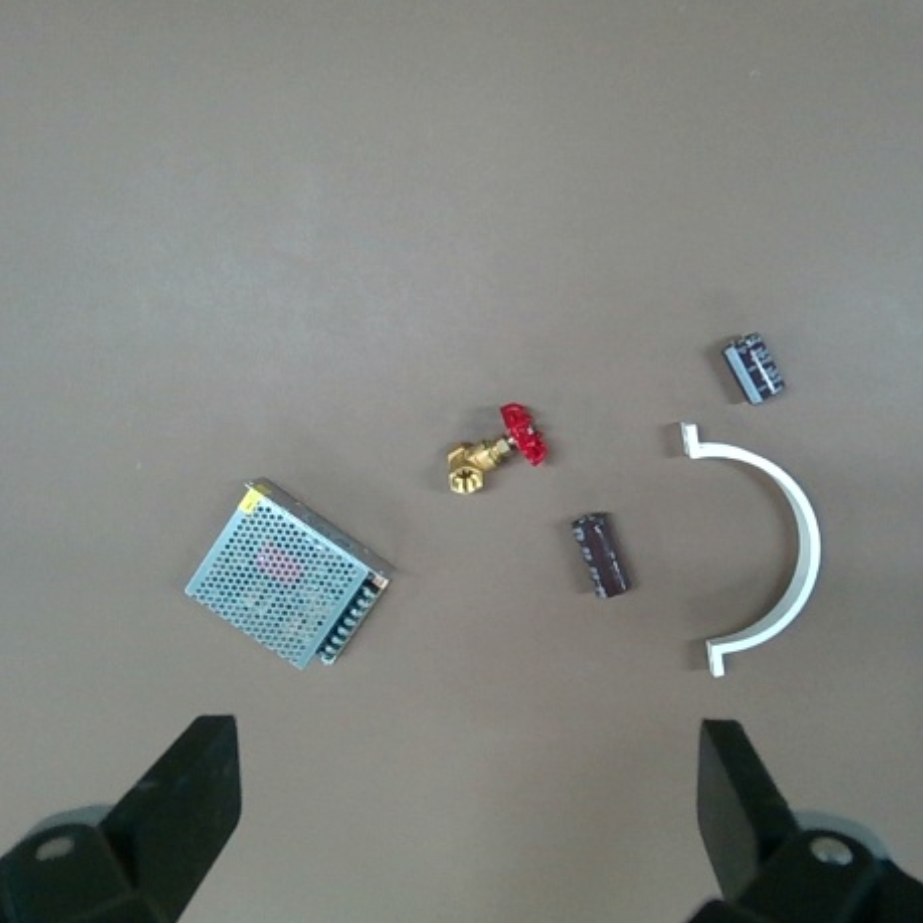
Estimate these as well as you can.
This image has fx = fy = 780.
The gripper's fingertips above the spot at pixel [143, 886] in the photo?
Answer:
Yes.
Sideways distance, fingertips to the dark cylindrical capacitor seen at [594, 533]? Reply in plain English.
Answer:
6.8 cm to the right, roughly.
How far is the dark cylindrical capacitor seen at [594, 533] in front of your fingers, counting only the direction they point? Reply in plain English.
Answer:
43.2 cm ahead.
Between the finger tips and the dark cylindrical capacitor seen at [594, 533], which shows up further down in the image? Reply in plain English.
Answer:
In the image, the finger tips appear further down.
